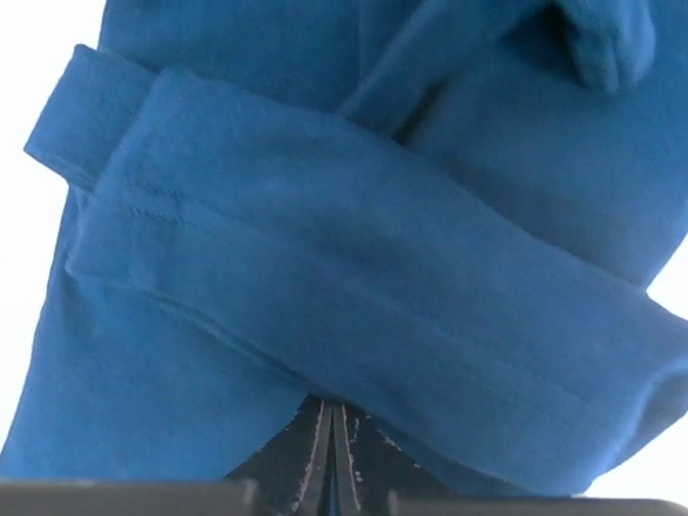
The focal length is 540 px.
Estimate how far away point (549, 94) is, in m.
0.134
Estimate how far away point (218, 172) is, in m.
0.135
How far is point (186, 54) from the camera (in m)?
0.152
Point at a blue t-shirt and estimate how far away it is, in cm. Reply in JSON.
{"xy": [306, 207], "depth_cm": 12.9}
